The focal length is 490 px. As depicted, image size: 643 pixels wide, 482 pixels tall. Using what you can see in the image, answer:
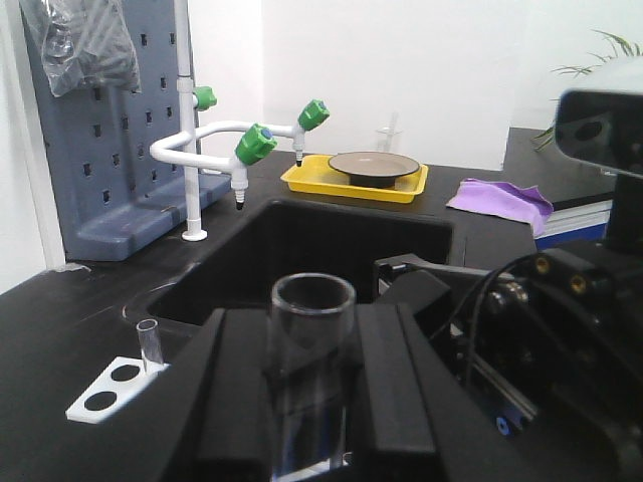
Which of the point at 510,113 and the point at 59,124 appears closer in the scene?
the point at 59,124

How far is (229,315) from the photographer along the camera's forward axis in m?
0.122

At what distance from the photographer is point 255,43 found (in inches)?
55.85

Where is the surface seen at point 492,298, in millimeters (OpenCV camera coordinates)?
(77, 34, 208)

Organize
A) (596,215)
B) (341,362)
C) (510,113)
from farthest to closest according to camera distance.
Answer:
(510,113), (596,215), (341,362)

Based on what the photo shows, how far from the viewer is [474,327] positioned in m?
0.217

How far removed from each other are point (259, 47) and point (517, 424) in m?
1.395

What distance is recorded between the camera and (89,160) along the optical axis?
803 millimetres

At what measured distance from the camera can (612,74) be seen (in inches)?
6.92

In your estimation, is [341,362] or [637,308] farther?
[637,308]

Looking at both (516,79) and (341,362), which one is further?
(516,79)

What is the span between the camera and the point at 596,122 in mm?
176

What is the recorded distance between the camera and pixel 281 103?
4.900 feet

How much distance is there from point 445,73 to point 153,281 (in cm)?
95.7

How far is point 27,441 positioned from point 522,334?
1.546 ft

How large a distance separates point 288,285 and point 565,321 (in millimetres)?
120

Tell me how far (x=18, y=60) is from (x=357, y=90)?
918 millimetres

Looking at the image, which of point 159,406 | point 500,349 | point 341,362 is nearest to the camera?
point 159,406

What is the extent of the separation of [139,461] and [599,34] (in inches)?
90.01

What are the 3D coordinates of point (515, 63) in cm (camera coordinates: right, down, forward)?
(52.9, -39.8, 127.3)

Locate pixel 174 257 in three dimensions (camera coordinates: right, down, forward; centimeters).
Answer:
(-22.8, 6.5, 83.2)

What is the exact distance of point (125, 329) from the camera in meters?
0.638

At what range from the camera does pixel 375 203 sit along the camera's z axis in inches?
43.02
